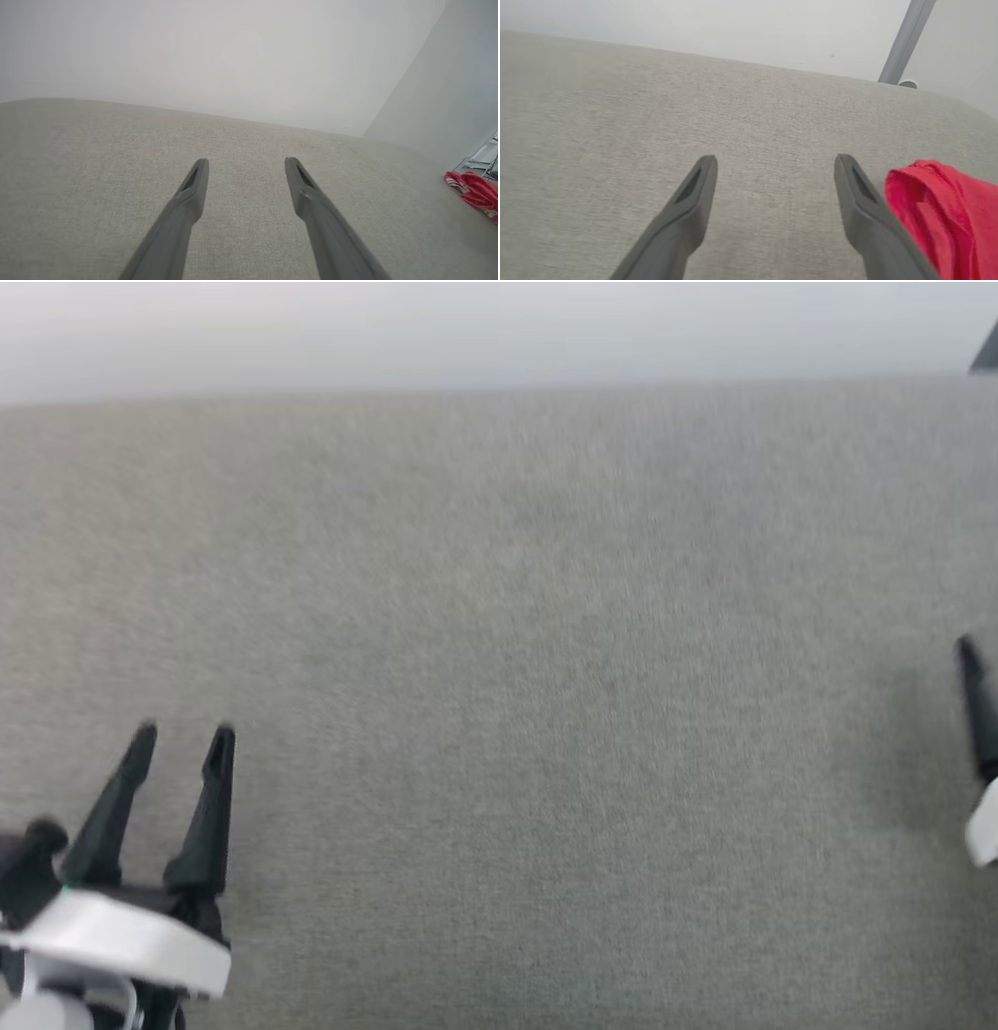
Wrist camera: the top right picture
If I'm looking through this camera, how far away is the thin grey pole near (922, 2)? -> About 0.433 m
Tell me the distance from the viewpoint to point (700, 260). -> About 0.176 m
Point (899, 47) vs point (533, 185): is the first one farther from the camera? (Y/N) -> Y
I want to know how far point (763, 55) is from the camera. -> About 0.531 m
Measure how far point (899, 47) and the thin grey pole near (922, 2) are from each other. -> About 0.083 m
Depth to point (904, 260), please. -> About 0.068 m
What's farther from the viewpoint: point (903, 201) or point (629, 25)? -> Point (629, 25)
